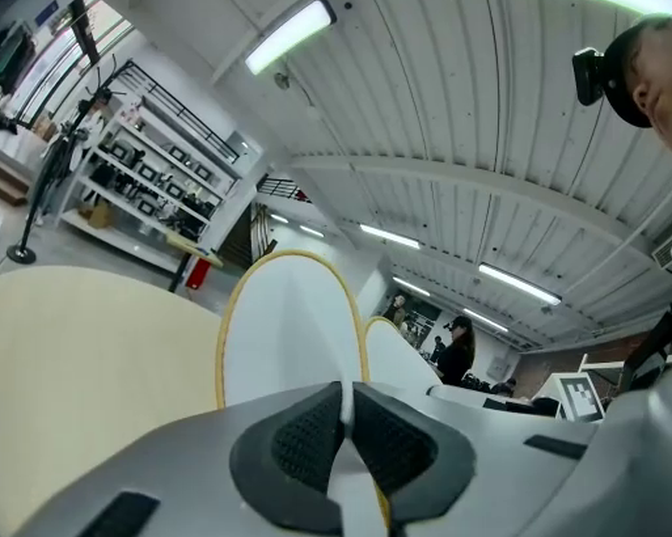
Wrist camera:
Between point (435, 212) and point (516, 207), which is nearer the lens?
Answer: point (516, 207)
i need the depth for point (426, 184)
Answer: around 2.41 m
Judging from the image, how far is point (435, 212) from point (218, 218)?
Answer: around 3.53 m
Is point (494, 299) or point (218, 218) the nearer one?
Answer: point (218, 218)
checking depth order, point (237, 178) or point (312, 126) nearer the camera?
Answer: point (312, 126)
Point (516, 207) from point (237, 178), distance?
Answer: around 4.00 m
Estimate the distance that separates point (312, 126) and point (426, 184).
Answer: around 1.82 m
